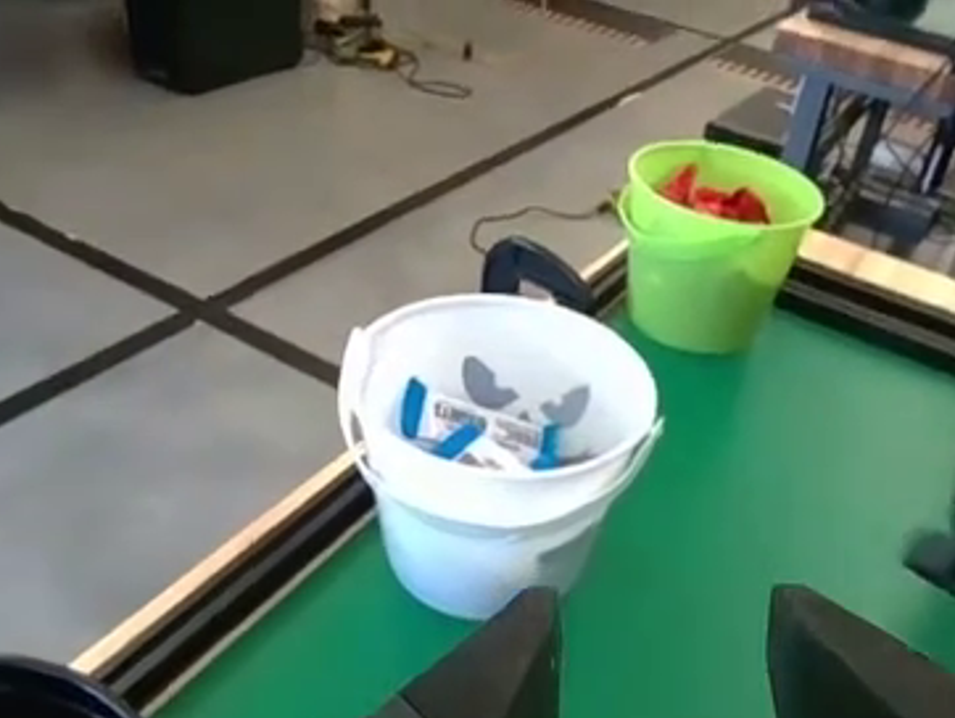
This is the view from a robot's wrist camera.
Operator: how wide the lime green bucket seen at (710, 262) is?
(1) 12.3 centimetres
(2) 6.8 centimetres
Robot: (1) 12.3 centimetres
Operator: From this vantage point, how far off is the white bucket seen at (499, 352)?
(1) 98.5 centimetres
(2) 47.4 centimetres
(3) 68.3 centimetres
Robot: (2) 47.4 centimetres
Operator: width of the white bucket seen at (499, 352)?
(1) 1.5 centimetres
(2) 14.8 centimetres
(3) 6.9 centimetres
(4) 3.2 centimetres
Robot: (2) 14.8 centimetres
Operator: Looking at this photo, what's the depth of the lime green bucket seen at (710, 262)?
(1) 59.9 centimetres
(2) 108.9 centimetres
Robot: (1) 59.9 centimetres
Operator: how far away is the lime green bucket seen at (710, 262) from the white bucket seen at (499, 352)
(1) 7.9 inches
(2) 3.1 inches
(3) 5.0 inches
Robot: (1) 7.9 inches
